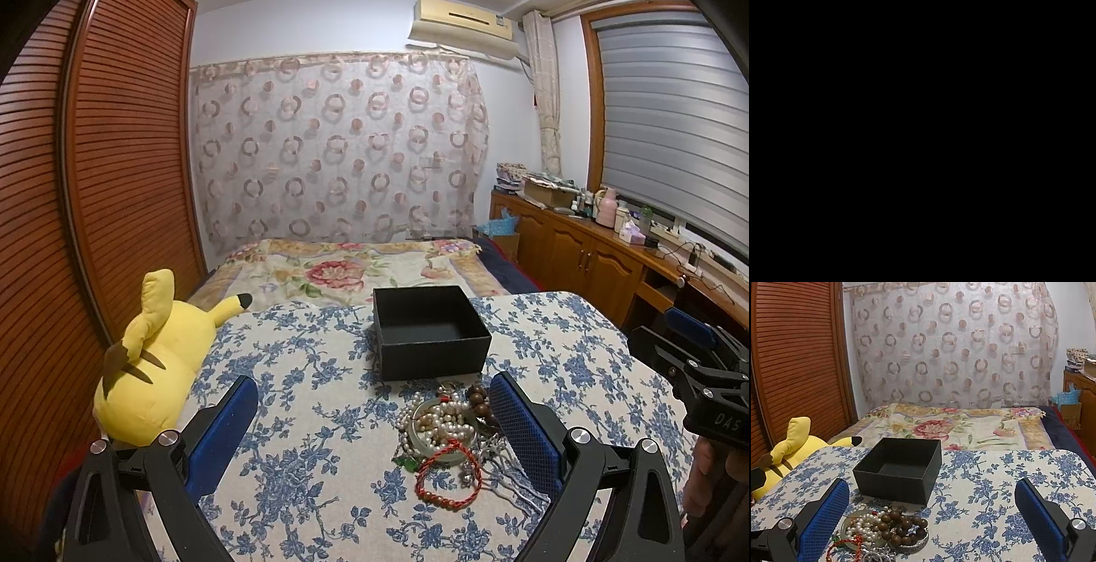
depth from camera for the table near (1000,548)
That's 0.7 ft.
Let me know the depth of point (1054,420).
That's 3.8 ft.
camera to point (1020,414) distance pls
Estimated at 4.4 ft.
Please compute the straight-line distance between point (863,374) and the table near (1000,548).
Around 8.1 ft, point to point.
